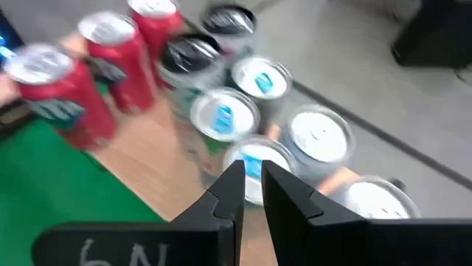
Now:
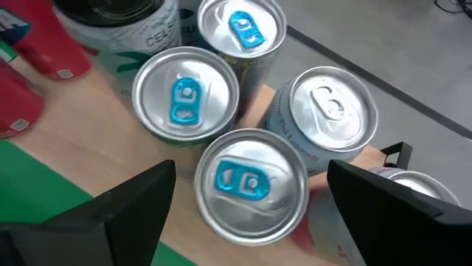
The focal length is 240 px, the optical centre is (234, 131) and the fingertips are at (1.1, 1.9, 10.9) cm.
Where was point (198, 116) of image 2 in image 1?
[231, 128]
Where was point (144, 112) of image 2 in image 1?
[199, 122]
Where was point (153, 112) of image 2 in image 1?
[204, 122]
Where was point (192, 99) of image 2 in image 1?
[228, 118]
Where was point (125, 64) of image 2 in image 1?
[190, 96]
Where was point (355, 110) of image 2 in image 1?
[337, 136]
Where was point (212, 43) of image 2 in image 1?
[243, 88]
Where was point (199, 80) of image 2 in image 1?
[233, 108]
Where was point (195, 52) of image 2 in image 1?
[232, 92]
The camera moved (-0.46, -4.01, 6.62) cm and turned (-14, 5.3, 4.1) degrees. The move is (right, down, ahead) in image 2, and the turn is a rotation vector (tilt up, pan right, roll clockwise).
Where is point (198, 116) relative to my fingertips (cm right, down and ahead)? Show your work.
In image 1: (231, 128)
Lens distortion: small
Corrected for the turn = (231, 128) rotated by (14, -5.3, -4.1) degrees = (206, 69)
Shift in y = 69 − 116 = -47 px
Pixels from centre = 69 − 131 = -62 px
Depth = (focal length × move down − pixels from centre × move ahead) / shift = (240 × (-4.01) − (-62) × 6.62) / (-47) = (-962.4 − (-410.44)) / (-47) = -551.96 / (-47) = 11.7 cm
Right of the camera = (x − centre x) × depth / focal length = (198 − 234) × 11.7 / 240 = -1.8 cm
Down from the camera = (y − centre y) × depth / focal length = (116 − 131) × 11.7 / 240 = -0.7 cm
Offset = (right, down, depth) − fingertips = (-1.8, -0.7, 11.7) − (1.1, 1.9, 10.9) = (-2.9, -2.6, 0.8) cm
Between the fingers? no
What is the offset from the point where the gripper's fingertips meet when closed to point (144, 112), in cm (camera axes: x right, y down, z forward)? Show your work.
In image 1: (199, 122)
Lens distortion: small
Corrected for the turn = (199, 122) rotated by (14, -5.3, -4.1) degrees = (171, 64)
Shift in y = 64 − 112 = -48 px
Pixels from centre = 64 − 131 = -67 px
Depth = (focal length × move down − pixels from centre × move ahead) / shift = (240 × (-4.01) − (-67) × 6.62) / (-48) = (-962.4 − (-443.54)) / (-48) = -518.86 / (-48) = 10.8 cm
Right of the camera = (x − centre x) × depth / focal length = (144 − 234) × 10.8 / 240 = -4.1 cm
Down from the camera = (y − centre y) × depth / focal length = (112 − 131) × 10.8 / 240 = -0.9 cm
Offset = (right, down, depth) − fingertips = (-4.1, -0.9, 10.8) − (1.1, 1.9, 10.9) = (-5.2, -2.8, -0.1) cm
Between the fingers? no
